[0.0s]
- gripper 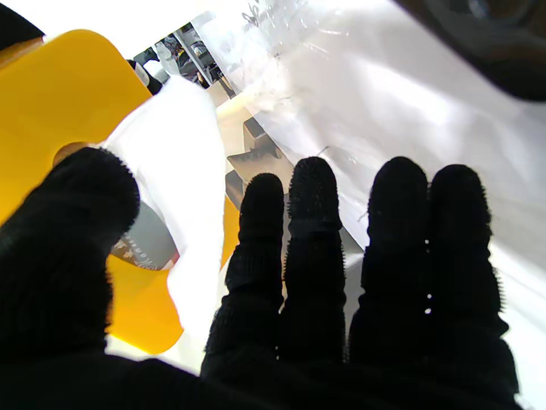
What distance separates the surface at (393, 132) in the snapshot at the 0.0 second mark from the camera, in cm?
The surface at (393, 132) in the snapshot at the 0.0 second mark is at a depth of 15.5 centimeters.

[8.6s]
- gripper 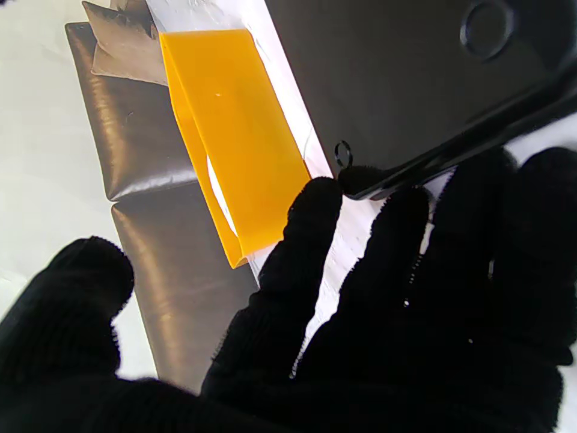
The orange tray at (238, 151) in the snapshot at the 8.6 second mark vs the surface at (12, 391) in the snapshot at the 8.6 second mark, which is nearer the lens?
From the camera's viewpoint, the closer of the orange tray at (238, 151) in the snapshot at the 8.6 second mark and the surface at (12, 391) in the snapshot at the 8.6 second mark is the surface at (12, 391) in the snapshot at the 8.6 second mark.

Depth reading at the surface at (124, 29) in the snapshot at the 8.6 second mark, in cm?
The picture puts the surface at (124, 29) in the snapshot at the 8.6 second mark at a depth of 70.4 centimeters.

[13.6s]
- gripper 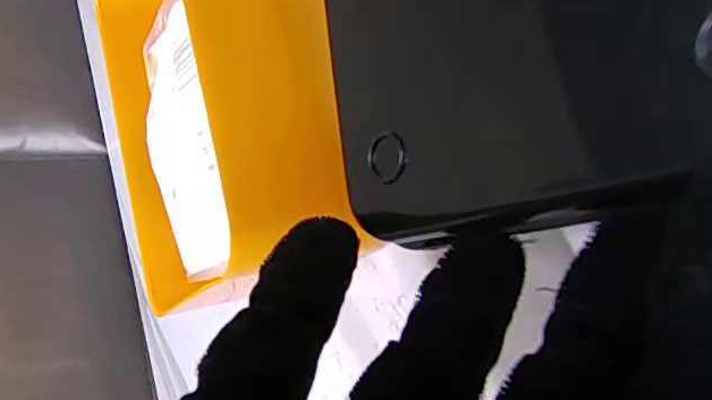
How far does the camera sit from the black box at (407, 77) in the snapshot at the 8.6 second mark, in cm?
The distance between the lens and the black box at (407, 77) in the snapshot at the 8.6 second mark is 12.0 centimeters.

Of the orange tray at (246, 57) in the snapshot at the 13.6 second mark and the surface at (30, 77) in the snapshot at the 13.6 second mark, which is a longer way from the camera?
Checking the orange tray at (246, 57) in the snapshot at the 13.6 second mark against the surface at (30, 77) in the snapshot at the 13.6 second mark, the farther from the camera turns out to be the surface at (30, 77) in the snapshot at the 13.6 second mark.

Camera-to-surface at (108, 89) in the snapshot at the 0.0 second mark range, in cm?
The picture puts the surface at (108, 89) in the snapshot at the 0.0 second mark at a depth of 15.4 centimeters.

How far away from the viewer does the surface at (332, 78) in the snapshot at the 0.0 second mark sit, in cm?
The picture puts the surface at (332, 78) in the snapshot at the 0.0 second mark at a depth of 18.6 centimeters.

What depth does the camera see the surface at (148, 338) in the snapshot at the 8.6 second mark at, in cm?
The surface at (148, 338) in the snapshot at the 8.6 second mark appears at a camera distance of 51.6 centimeters.

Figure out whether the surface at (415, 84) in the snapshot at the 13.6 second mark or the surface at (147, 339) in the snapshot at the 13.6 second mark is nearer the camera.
Out of the surface at (147, 339) in the snapshot at the 13.6 second mark and the surface at (415, 84) in the snapshot at the 13.6 second mark, closest to the camera is the surface at (415, 84) in the snapshot at the 13.6 second mark.

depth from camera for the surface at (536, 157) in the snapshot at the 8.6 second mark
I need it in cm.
Along the camera's viewing axis, the surface at (536, 157) in the snapshot at the 8.6 second mark is 9.1 centimeters out.

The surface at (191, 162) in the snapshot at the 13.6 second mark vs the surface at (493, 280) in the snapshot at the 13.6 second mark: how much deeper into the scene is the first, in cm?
The extra depth of the surface at (191, 162) in the snapshot at the 13.6 second mark over the surface at (493, 280) in the snapshot at the 13.6 second mark is 9.2 centimeters.

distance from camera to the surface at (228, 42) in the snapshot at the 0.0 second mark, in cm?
By my estimate, the surface at (228, 42) in the snapshot at the 0.0 second mark is 45.5 centimeters from the camera.

